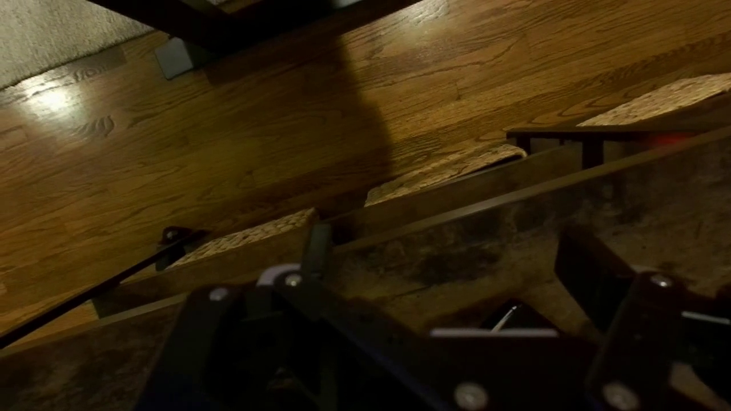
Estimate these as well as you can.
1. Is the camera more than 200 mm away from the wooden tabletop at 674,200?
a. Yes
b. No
a
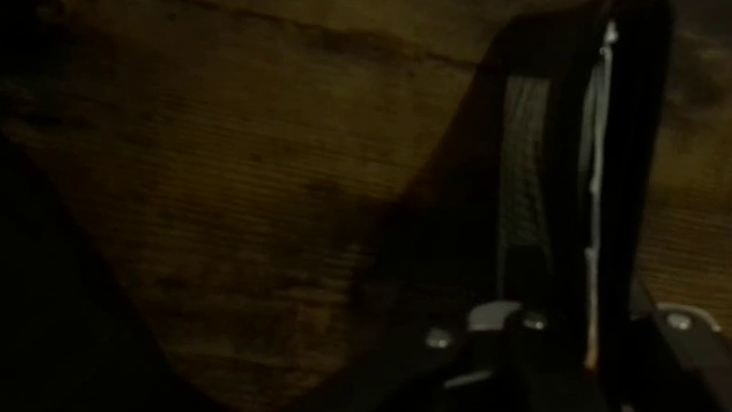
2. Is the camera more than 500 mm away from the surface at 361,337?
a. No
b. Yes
a
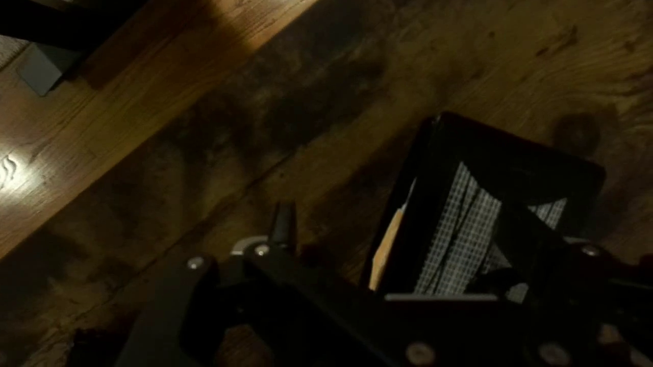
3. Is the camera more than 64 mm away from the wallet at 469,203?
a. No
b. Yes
b
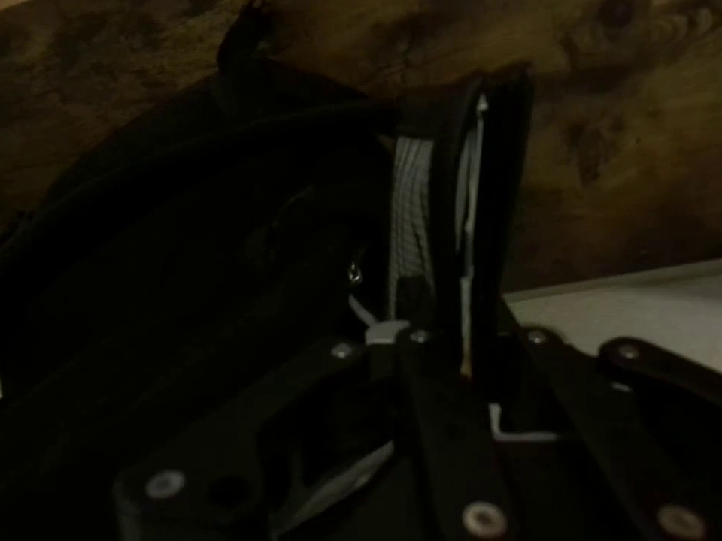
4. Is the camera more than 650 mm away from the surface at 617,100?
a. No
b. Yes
a
